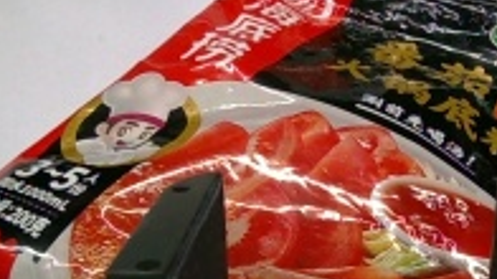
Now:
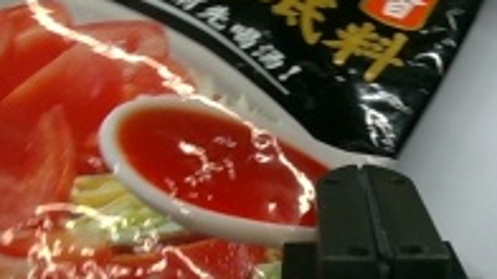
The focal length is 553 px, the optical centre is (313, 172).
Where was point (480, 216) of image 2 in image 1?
hidden
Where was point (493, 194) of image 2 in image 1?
hidden
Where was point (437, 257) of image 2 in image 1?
on the gripper
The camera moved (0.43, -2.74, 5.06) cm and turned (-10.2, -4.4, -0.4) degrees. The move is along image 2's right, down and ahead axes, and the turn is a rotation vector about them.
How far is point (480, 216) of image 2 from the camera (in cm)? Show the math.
Same point in image 1: hidden, so can't triangulate
Depth by eye ≈ 13.7 cm
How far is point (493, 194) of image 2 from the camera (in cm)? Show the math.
Same point in image 1: hidden, so can't triangulate
Depth by eye ≈ 14.0 cm
